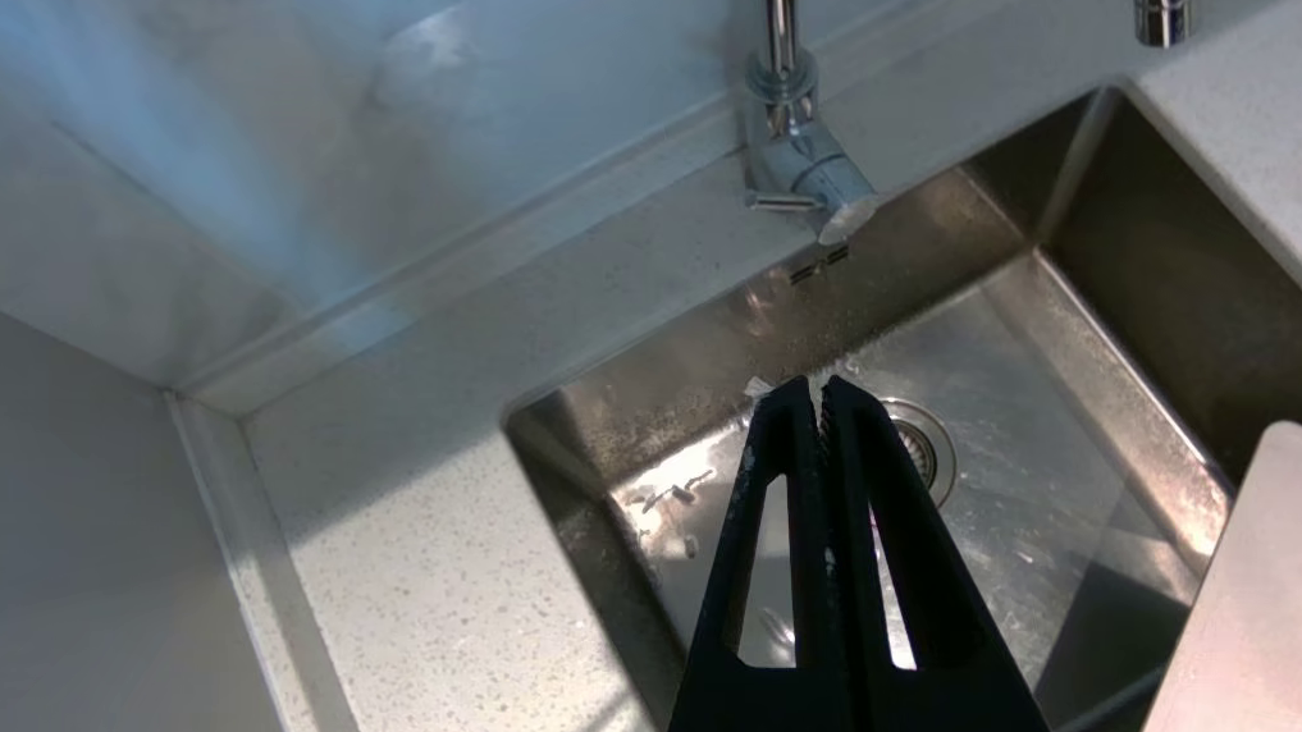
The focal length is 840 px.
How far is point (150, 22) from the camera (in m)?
0.365
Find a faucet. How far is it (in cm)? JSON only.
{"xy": [804, 172], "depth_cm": 54.8}
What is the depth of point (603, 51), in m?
0.505
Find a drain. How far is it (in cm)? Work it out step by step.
Pixel: (924, 431)
Edges: (907, 402), (950, 489)
Apparent size = sqrt((950 - 907)^2 + (489 - 402)^2) = 97 px
True size: about 9.1 cm
Depth = focal length * true size / apparent size = 840 * 9.1 / 97 = 78.8 cm
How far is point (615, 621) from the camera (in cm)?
56.2
